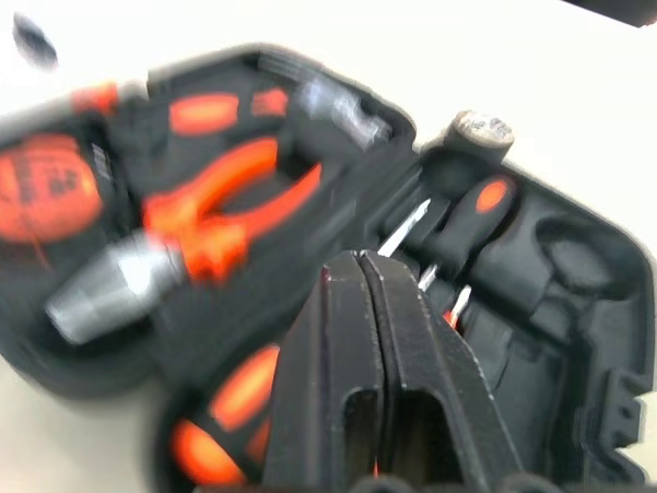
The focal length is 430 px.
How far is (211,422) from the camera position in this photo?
0.12m

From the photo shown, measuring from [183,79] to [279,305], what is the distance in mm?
145

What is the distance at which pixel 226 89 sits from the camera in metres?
0.23

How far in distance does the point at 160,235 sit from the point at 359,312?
0.356 feet

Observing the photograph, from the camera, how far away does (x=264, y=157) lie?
19.6cm

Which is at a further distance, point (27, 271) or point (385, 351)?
point (27, 271)

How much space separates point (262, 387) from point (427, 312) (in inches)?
2.91

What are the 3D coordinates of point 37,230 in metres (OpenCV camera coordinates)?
(-0.098, -0.006, 0.143)

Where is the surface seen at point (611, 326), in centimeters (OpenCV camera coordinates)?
(12.0, 3.4, 18.2)

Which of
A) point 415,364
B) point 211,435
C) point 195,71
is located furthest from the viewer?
point 195,71

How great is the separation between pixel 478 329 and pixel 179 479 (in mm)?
118

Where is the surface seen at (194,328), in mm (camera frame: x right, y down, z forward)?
(-42, 26, 134)

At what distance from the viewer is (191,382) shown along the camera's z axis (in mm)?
125

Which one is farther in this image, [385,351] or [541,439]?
[541,439]

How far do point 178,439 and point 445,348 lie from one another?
0.09m

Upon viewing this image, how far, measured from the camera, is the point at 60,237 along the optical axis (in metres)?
0.14

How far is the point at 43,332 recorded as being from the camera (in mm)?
123

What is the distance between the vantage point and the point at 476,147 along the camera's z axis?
0.25 m

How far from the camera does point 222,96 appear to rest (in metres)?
0.22

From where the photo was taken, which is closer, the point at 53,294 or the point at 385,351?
the point at 385,351

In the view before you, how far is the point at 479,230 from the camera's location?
0.648 feet

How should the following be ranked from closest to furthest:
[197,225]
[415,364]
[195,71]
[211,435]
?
[415,364] < [211,435] < [197,225] < [195,71]

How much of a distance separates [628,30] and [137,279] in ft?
2.17
